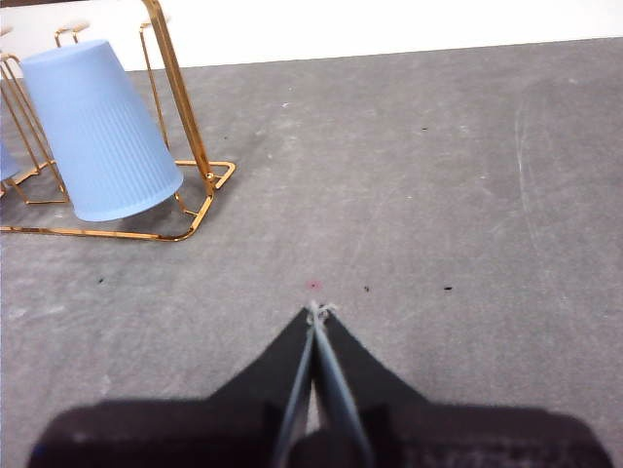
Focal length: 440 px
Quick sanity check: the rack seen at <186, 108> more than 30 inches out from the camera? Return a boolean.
false

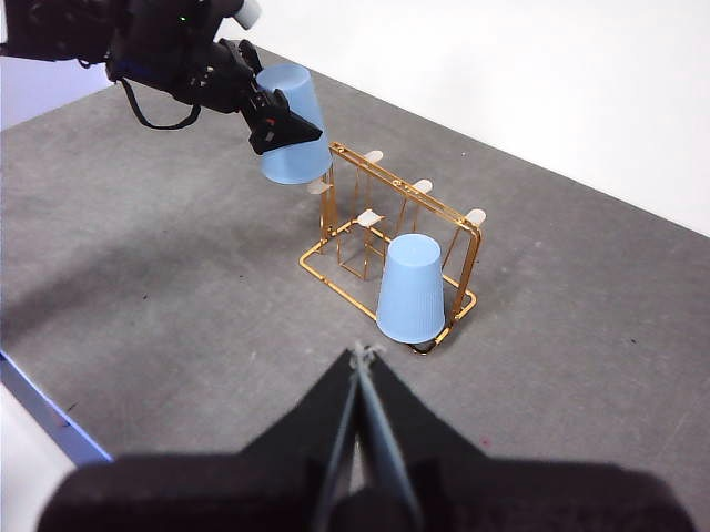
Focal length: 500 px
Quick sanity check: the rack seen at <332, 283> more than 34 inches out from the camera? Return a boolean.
false

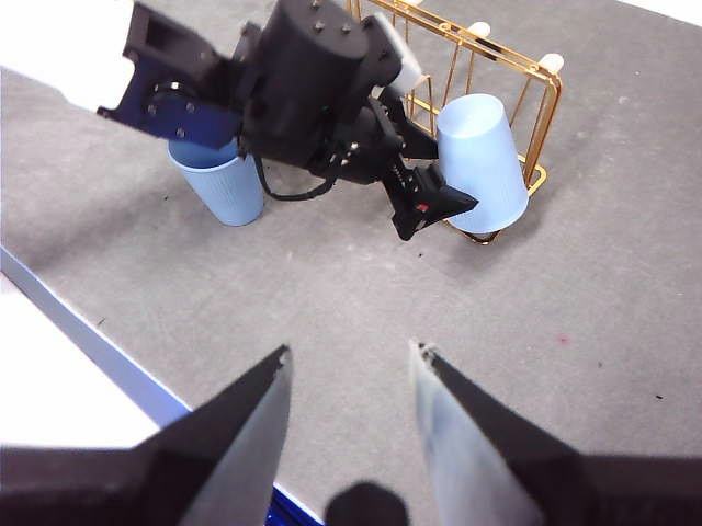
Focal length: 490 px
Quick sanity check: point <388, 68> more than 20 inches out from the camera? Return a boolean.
false

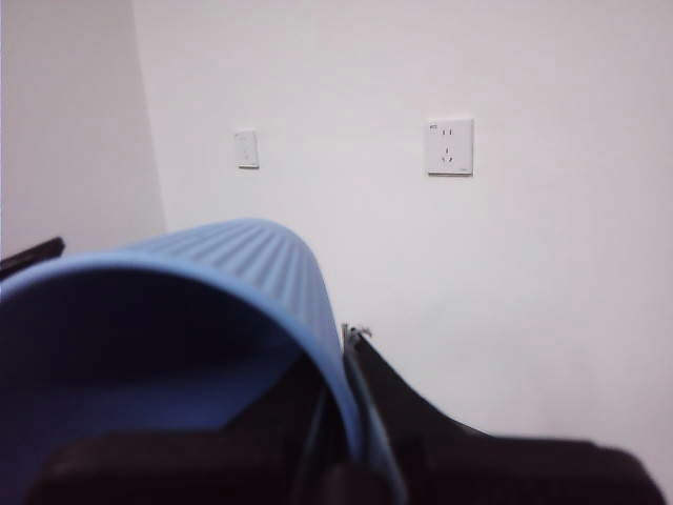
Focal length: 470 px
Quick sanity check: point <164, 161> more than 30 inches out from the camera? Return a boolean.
true

